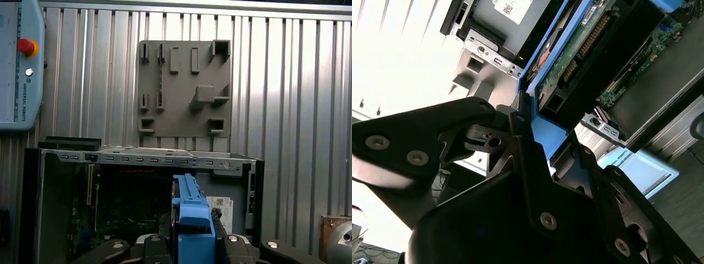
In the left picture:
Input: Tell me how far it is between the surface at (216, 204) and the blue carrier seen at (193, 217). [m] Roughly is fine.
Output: Roughly 0.22 m.
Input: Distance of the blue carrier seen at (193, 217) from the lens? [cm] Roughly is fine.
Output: 13 cm from the camera.
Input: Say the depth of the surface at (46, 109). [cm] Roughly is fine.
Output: The surface at (46, 109) sits about 49 cm away.
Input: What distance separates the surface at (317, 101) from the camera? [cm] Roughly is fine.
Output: That's 50 cm.
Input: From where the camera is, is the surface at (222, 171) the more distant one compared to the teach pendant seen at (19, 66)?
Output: no
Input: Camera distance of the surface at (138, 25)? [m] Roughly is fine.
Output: The surface at (138, 25) sits about 0.50 m away.
